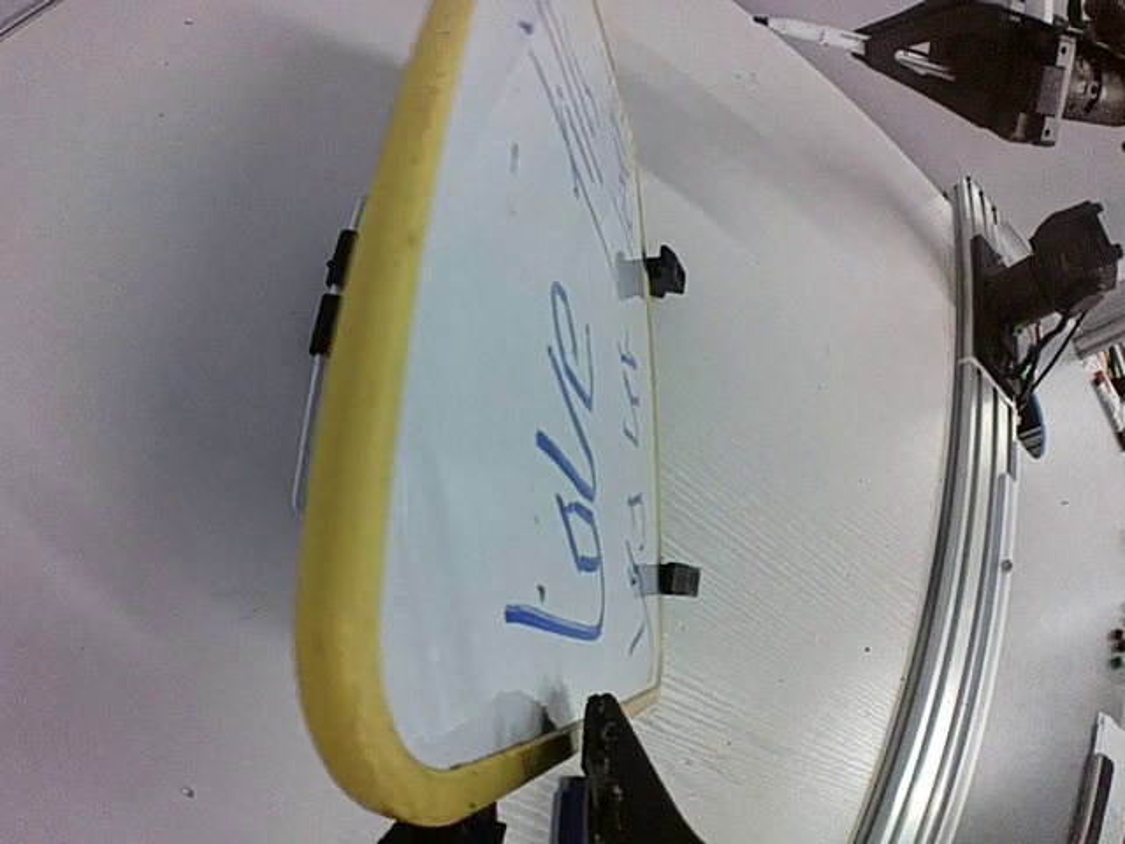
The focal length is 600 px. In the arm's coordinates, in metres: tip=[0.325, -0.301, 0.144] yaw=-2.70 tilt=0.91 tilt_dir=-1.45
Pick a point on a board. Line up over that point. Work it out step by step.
Board: at (482, 540)
Where the gripper would land: (549, 714)
Error right in the picture ≈ -0.019 m
Error up in the picture ≈ 0.025 m
Picture right, in the arm's axes = (cos(yaw), sin(yaw)) = (cos(-2.70), sin(-2.70)) = (-0.904, -0.427)
Picture up, in the arm's axes = (-sin(yaw), cos(yaw)) = (0.427, -0.904)
Move = error right * picture right + error up * picture up = -0.019 * (-0.904, -0.427) + 0.025 * (0.427, -0.904) = (0.028, -0.014) m
New position = tip + move = (0.325, -0.301) + (0.028, -0.014) = (0.353, -0.315) m
Length of the move = sqrt(0.028^2 + (-0.014)^2) = 0.031 m
Lined up before the move (within 0.02 m)? 0.031 >= 0.02, so no
